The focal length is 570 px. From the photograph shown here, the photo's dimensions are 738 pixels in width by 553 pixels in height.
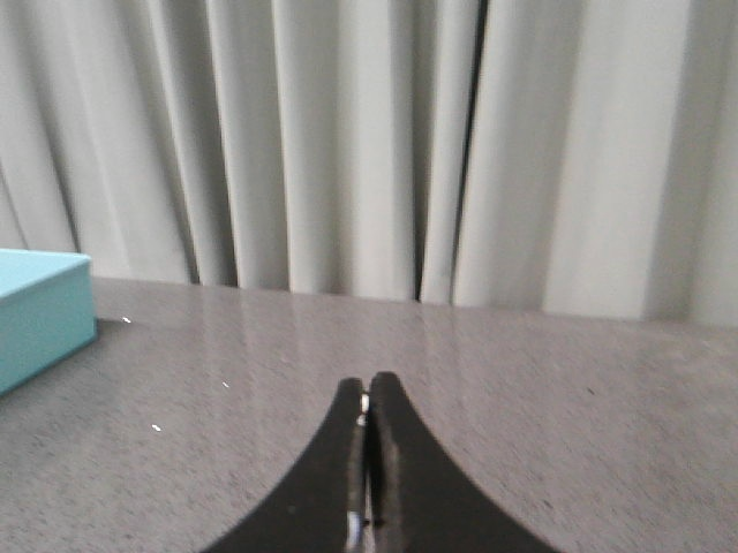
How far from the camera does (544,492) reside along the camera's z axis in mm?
425

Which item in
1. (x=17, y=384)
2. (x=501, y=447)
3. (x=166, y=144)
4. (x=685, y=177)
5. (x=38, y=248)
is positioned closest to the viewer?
(x=501, y=447)

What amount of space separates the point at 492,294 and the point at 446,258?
7.9cm

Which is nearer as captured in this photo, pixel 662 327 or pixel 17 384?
pixel 17 384

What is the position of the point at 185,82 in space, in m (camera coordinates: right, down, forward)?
(-0.243, -0.244, 0.771)

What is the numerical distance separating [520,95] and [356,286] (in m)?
0.337

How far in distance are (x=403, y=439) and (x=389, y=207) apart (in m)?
0.676

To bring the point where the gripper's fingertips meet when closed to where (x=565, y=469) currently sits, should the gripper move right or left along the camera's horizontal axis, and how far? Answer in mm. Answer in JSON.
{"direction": "right", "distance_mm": 154}

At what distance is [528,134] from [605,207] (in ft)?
0.426

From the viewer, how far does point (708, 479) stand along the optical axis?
1.420 feet

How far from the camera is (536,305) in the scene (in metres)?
0.781

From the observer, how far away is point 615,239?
69.9cm

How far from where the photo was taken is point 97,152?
0.835 metres

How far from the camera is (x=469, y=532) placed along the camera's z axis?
0.206 feet

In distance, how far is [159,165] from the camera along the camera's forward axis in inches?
32.79

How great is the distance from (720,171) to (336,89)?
1.540 ft

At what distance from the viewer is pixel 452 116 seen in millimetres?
690

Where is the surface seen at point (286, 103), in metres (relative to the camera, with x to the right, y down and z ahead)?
(-0.102, -0.207, 0.735)

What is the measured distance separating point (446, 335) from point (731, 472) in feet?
1.025

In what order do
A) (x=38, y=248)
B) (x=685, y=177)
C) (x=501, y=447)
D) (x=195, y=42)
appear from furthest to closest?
(x=38, y=248) > (x=195, y=42) > (x=685, y=177) > (x=501, y=447)

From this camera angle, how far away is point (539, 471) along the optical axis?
1.466 ft

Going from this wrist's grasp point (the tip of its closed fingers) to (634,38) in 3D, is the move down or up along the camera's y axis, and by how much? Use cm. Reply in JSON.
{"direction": "up", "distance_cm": 27.4}

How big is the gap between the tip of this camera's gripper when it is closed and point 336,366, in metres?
0.508

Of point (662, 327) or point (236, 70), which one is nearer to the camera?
point (662, 327)

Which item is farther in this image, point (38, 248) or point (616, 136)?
point (38, 248)

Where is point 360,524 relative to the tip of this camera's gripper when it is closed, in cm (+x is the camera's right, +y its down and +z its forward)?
(-0.4, -0.2, -5.2)

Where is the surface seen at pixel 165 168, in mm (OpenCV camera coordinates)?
(-294, -139, 839)
